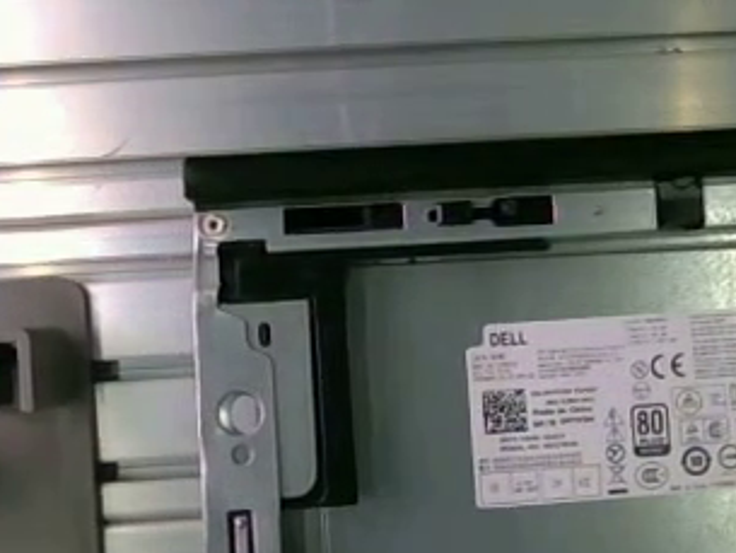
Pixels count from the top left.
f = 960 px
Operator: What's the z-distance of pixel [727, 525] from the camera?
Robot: Roughly 22.4 cm from the viewpoint.
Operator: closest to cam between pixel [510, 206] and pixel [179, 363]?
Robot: Pixel [510, 206] is the nearer one.
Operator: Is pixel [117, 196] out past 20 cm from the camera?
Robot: yes
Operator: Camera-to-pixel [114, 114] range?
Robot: Close to 38.3 cm.
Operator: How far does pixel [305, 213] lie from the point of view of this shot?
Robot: 21.4 cm.
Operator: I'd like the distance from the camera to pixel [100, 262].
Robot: Roughly 37.9 cm from the viewpoint.
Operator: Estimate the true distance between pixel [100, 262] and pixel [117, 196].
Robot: Approximately 2.7 cm.
